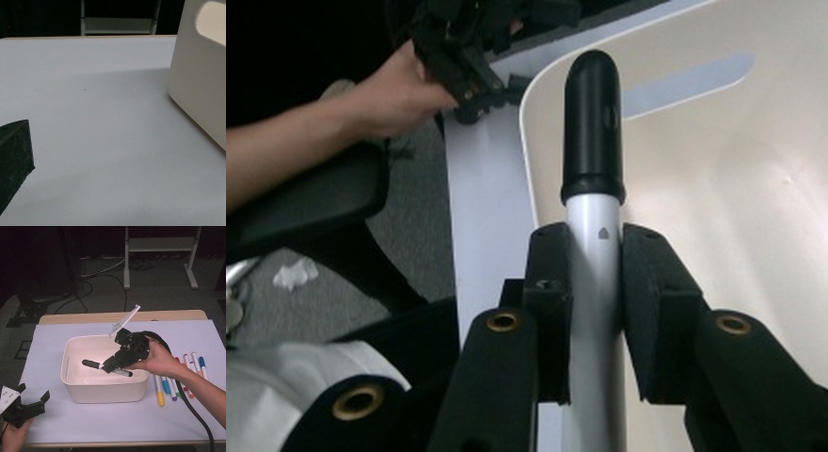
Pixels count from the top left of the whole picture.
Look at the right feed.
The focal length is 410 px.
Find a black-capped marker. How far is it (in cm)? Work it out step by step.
Pixel: (591, 150)
Edge pixels: (565, 127), (620, 127)
Size in pixels = 620 - 565 = 55 px
Physical size ~ 1.5 cm
Depth = focal length * physical size / size in pixels = 410 * 1.5 / 55 = 11.2 cm
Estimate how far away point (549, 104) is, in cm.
21.7
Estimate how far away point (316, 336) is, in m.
1.146
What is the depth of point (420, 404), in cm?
6.1
